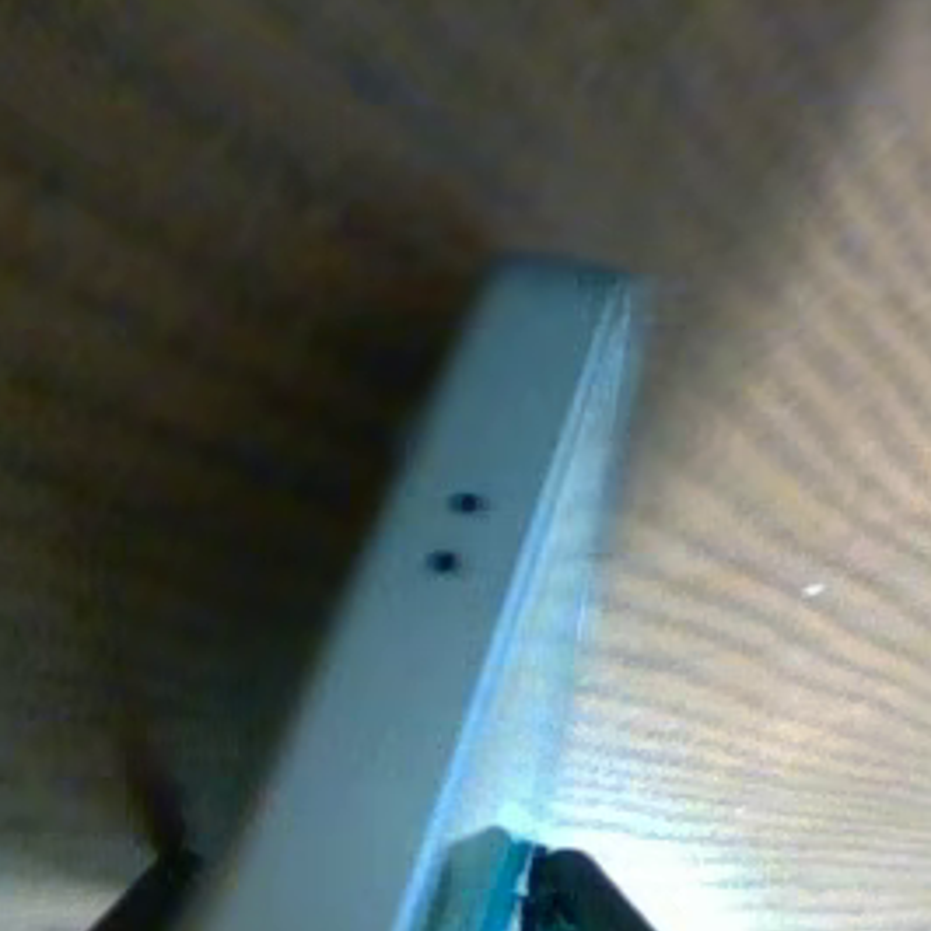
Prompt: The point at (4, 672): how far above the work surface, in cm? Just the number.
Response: 0.0

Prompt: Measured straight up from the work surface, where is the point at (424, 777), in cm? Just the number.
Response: 1.9

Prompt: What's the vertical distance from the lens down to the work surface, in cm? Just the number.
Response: 4.3

